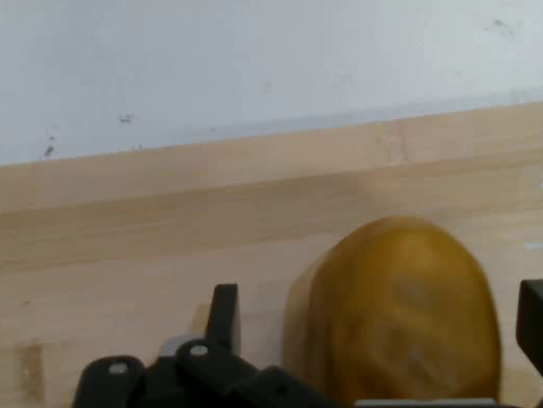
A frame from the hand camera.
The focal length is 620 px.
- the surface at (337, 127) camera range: 9.9 in.
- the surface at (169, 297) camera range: 9.0 in.
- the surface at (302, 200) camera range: 9.5 in.
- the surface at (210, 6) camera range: 10.8 in.
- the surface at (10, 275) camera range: 9.0 in.
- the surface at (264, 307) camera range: 8.9 in.
